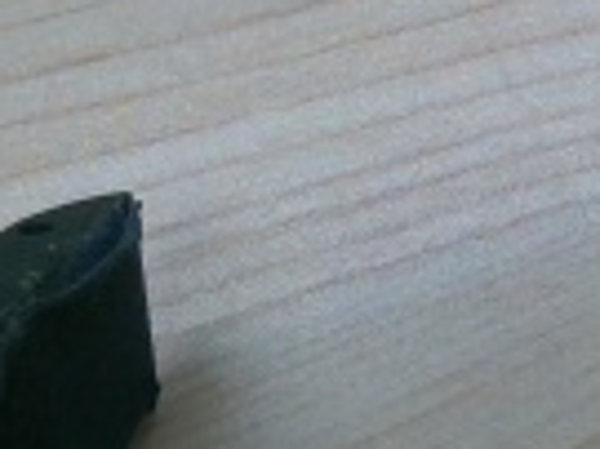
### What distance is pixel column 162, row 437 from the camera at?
Maybe 0.10 metres.

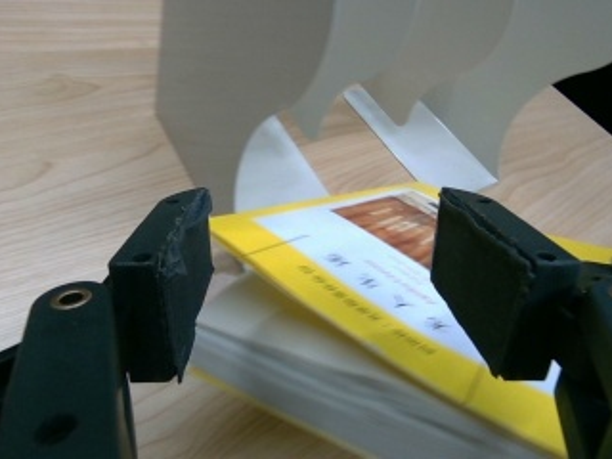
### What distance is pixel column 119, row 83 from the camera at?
Maybe 0.28 metres.

